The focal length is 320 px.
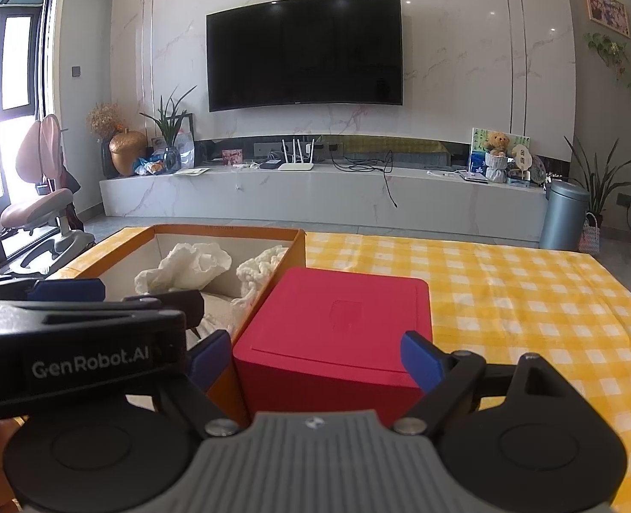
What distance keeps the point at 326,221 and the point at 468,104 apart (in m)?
1.059

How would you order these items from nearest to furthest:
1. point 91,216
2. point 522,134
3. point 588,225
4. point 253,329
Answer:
point 253,329, point 588,225, point 522,134, point 91,216

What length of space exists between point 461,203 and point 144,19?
2.477m

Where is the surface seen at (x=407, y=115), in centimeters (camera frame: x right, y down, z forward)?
(51.3, -78.4, 161.2)

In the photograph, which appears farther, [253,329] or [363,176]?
[363,176]

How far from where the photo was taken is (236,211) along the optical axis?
6.026 ft

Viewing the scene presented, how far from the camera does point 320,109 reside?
170.4 cm

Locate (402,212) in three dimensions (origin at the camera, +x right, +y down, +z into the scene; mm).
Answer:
(455, -232, 1620)

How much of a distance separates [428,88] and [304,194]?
36.21 inches

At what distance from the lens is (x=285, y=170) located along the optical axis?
5.496 ft

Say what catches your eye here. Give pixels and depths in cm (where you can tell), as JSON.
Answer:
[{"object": "red box", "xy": [342, 325]}, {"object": "yellow checked cloth", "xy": [514, 291], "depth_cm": 43.5}]

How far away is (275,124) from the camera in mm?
1801

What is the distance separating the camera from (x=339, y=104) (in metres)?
1.667

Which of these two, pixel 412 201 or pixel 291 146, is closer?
pixel 412 201

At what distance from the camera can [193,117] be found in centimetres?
187.9

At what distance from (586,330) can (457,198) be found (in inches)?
51.21

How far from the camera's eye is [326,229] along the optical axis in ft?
5.564

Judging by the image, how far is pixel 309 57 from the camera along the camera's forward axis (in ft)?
4.887
